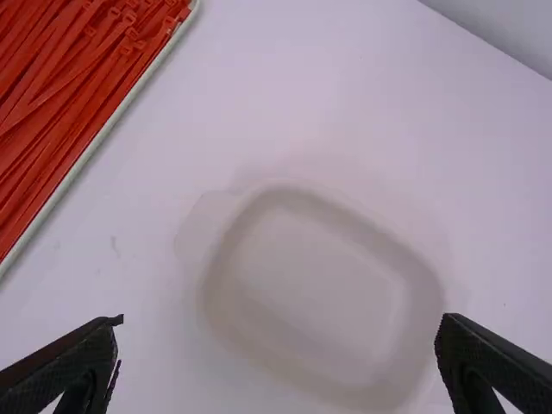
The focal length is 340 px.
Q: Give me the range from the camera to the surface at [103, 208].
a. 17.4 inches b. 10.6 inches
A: b.
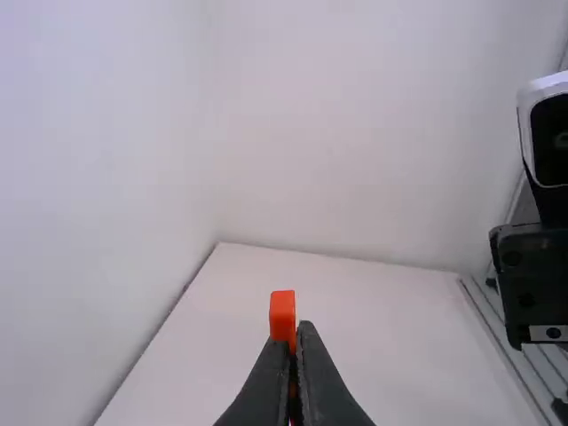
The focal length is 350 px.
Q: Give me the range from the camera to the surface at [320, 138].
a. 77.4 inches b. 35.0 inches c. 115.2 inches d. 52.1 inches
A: b.
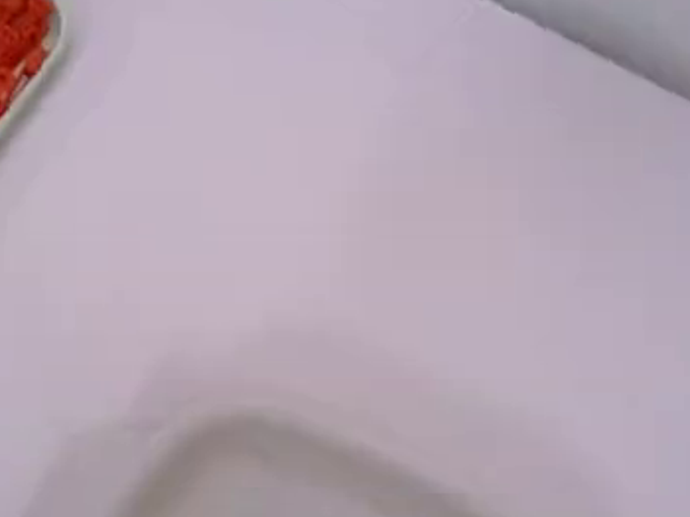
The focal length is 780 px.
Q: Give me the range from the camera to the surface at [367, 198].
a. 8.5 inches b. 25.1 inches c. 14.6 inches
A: c.
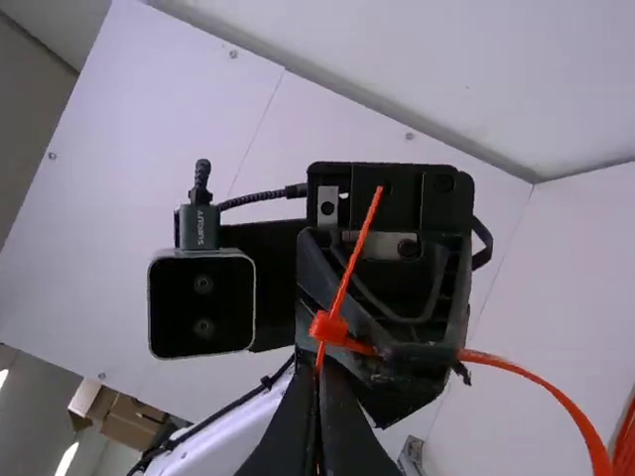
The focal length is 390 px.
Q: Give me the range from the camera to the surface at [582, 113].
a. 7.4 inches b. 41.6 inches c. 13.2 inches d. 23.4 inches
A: d.
